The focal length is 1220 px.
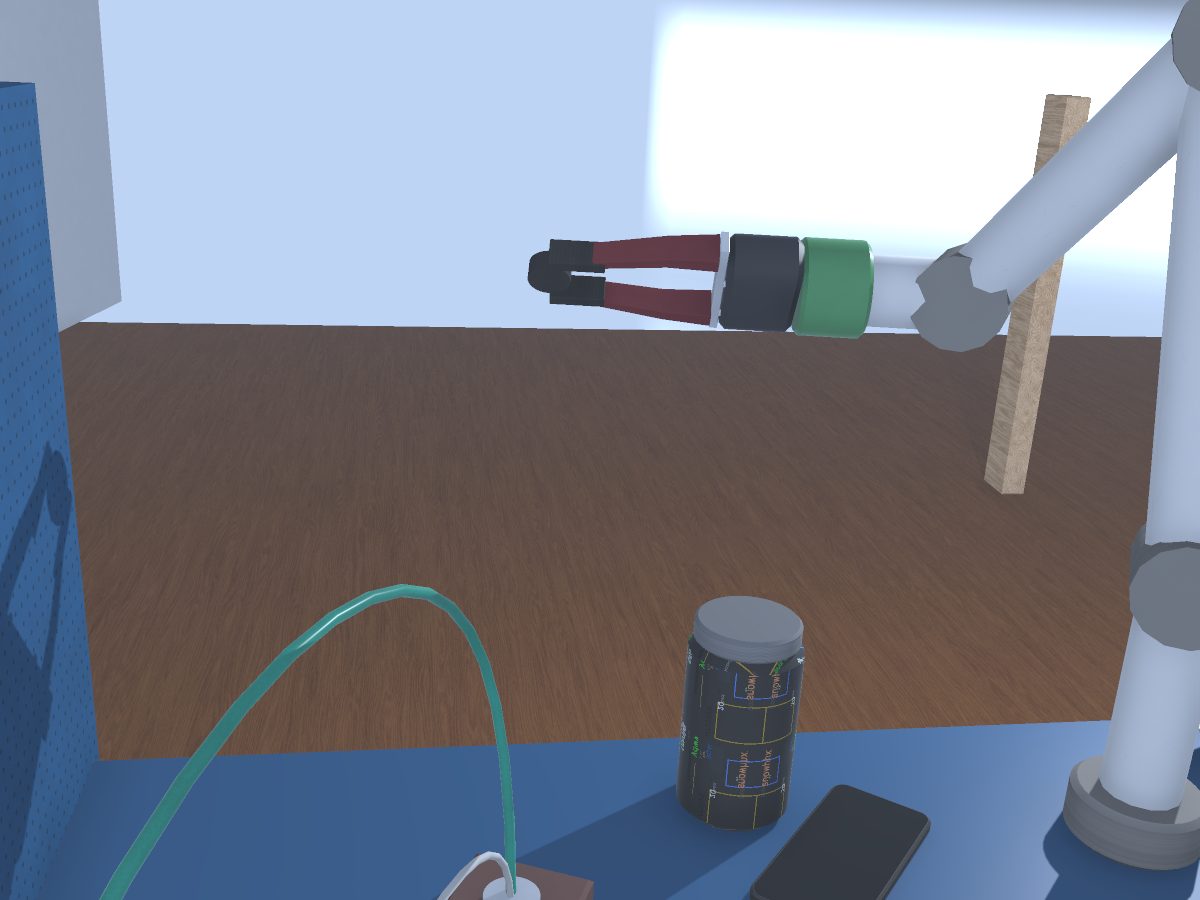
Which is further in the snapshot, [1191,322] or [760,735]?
[760,735]

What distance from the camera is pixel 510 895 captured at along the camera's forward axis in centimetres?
52.0

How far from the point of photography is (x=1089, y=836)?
2.568 ft

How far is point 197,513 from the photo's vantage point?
310.2cm

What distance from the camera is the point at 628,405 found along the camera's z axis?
13.775ft

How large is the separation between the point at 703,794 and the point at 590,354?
4106mm

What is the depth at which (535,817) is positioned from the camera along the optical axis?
79.1 centimetres

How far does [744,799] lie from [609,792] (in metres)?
0.098

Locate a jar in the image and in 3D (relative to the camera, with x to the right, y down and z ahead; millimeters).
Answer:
(740, 712), at (87, 162, 753)

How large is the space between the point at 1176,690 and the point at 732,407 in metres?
3.508

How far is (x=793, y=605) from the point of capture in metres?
2.766

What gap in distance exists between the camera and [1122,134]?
2.301 ft

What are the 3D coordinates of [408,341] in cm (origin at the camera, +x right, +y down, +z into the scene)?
(-76.8, -43.5, 489.3)

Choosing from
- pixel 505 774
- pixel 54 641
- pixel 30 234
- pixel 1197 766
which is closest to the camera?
pixel 505 774

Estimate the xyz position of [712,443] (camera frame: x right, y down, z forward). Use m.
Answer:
(0.355, -0.021, 3.849)

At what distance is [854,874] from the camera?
0.739 metres

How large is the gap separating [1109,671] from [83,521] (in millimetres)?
2403

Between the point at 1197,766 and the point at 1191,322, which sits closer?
the point at 1191,322
